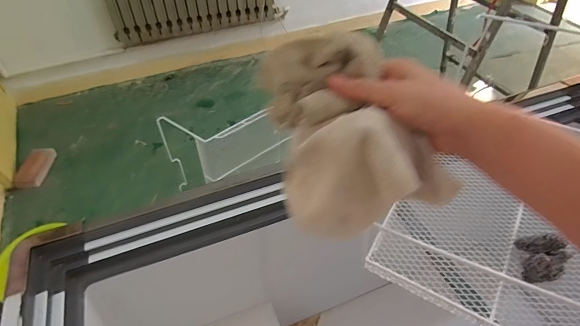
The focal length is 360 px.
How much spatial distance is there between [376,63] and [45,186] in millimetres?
2278

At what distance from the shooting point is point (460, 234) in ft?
2.114

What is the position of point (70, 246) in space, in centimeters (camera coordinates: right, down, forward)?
(-39.9, 15.1, 65.2)

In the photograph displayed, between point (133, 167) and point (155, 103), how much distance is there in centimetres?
64.4

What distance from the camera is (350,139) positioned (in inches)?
10.99

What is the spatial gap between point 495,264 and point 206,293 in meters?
0.771

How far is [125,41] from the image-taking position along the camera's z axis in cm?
242.2

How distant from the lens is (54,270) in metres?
0.645

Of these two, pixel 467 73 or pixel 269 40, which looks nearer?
pixel 467 73

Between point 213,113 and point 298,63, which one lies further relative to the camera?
point 213,113

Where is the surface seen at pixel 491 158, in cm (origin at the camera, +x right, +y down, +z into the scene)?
(15.5, -0.3, 27.6)

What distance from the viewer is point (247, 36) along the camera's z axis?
8.990 feet

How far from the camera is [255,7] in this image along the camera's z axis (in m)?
2.565

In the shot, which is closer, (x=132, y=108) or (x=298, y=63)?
(x=298, y=63)

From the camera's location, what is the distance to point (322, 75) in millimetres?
318

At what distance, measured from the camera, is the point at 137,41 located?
8.038ft

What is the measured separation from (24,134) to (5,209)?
639 millimetres

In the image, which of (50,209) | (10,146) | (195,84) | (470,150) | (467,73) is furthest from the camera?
(195,84)

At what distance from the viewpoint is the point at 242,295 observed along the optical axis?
1060mm

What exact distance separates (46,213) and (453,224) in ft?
6.579

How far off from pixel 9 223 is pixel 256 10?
2005 mm

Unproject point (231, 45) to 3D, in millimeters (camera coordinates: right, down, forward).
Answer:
(-452, -914, 2781)

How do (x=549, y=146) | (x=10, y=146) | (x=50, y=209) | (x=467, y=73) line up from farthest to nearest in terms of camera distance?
(x=10, y=146) > (x=50, y=209) > (x=467, y=73) > (x=549, y=146)
